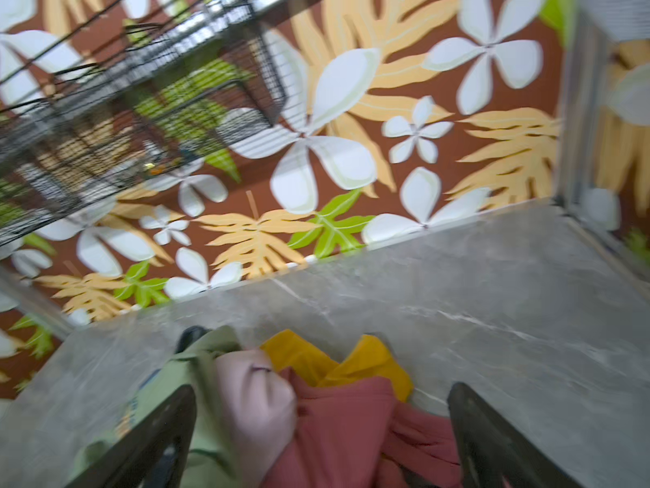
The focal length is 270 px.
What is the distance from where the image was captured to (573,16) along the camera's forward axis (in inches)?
13.16

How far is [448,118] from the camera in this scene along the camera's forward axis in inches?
16.25

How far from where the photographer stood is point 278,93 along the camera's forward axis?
0.399m

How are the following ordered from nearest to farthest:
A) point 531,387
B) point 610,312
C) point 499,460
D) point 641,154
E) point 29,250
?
1. point 499,460
2. point 531,387
3. point 610,312
4. point 641,154
5. point 29,250

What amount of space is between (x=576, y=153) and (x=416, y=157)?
222 mm

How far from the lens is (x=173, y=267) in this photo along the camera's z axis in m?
0.630

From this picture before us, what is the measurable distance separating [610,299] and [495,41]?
0.320 m

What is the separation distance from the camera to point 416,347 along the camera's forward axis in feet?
1.141

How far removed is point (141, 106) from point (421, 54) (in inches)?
16.55

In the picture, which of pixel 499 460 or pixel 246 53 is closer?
pixel 499 460

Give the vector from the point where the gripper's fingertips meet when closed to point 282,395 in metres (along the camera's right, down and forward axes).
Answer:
(-0.033, 0.071, 0.138)

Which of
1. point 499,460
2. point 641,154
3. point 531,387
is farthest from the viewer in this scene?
point 641,154

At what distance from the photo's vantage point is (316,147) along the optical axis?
0.448 m

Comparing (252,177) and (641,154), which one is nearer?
(641,154)

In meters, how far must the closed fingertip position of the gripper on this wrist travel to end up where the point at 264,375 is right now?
0.171

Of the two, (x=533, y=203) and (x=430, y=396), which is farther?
(x=533, y=203)

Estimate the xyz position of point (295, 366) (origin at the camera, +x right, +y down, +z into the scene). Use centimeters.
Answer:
(-3.8, 14.4, 34.5)

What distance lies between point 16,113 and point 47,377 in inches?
21.01

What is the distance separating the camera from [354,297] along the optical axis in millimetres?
445

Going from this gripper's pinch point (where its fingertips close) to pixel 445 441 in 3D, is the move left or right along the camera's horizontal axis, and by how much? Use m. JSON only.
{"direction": "right", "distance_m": 0.114}

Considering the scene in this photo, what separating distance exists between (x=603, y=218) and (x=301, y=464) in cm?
52.6

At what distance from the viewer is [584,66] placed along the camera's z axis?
349 millimetres

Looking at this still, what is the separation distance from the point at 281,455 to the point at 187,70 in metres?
0.451

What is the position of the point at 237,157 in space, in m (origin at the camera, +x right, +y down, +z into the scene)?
(-0.150, -0.138, 0.466)

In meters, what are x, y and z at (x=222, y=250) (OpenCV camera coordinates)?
(-0.223, 0.013, 0.590)

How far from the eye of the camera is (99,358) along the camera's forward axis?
1.937 ft

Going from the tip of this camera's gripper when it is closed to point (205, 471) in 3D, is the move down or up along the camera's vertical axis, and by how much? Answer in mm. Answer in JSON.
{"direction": "down", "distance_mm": 88}
